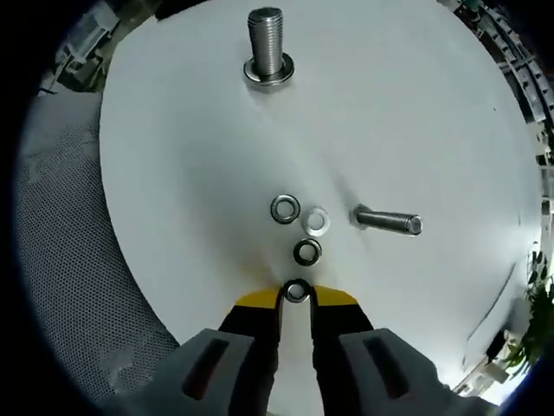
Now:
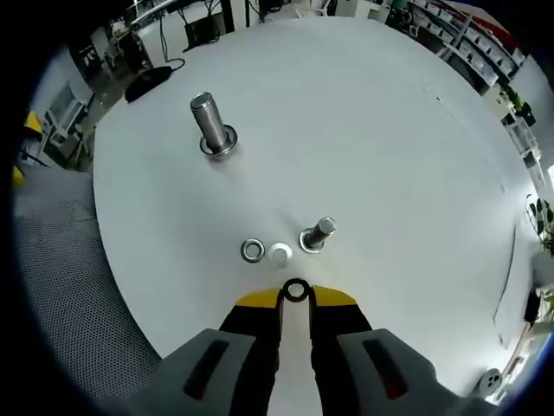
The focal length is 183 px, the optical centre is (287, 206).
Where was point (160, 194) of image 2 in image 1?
[179, 120]
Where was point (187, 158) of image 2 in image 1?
[221, 81]
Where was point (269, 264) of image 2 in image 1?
[300, 230]
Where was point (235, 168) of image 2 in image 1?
[284, 106]
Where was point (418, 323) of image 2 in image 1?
[412, 323]
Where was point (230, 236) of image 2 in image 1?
[261, 188]
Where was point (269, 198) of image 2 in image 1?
[318, 153]
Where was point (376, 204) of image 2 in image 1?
[422, 196]
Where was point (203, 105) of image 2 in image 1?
[267, 19]
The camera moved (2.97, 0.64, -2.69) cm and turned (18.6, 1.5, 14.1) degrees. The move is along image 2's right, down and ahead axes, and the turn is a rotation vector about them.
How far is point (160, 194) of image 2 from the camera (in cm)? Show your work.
In image 1: (179, 120)
Lens distortion: too large to triangulate
Estimated depth ≈ 15.9 cm
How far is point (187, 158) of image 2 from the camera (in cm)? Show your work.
In image 1: (221, 81)
Lens distortion: too large to triangulate
Estimated depth ≈ 17.2 cm
